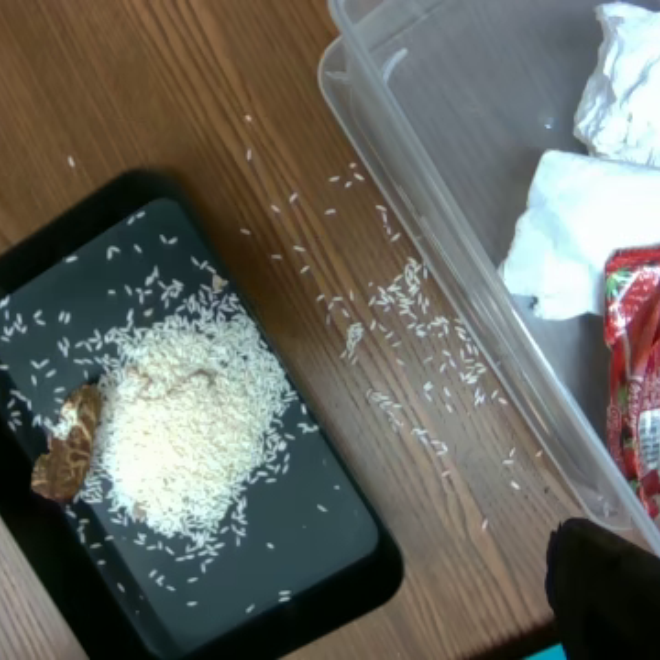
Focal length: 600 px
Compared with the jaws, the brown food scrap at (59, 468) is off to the left.
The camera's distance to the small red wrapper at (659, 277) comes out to 0.295 meters.
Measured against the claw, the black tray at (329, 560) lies right.
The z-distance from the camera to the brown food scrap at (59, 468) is 0.347 meters.
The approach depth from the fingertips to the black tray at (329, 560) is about 0.192 meters.
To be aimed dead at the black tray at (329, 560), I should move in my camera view down.
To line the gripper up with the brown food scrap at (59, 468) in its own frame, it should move 0.122 meters left and 0.152 meters down.
